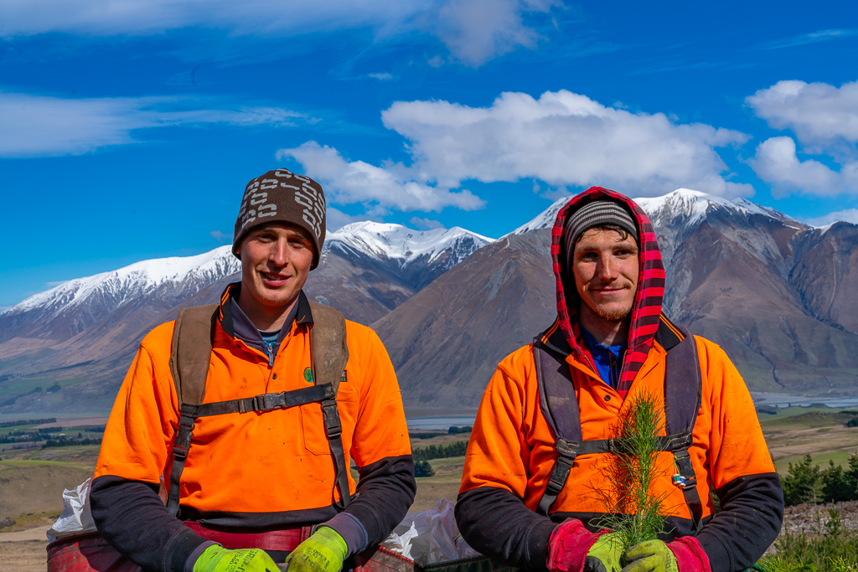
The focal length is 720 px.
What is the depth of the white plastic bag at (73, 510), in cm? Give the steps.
Opposite edges: (92, 477), (50, 541)
True size ≈ 42.0 cm
Size in pixels = sqrt((92 - 50)^2 + (541 - 477)^2) = 77 px
Distance = focal length * true size / size in pixels = 720 * 42.0 / 77 = 392.7 cm
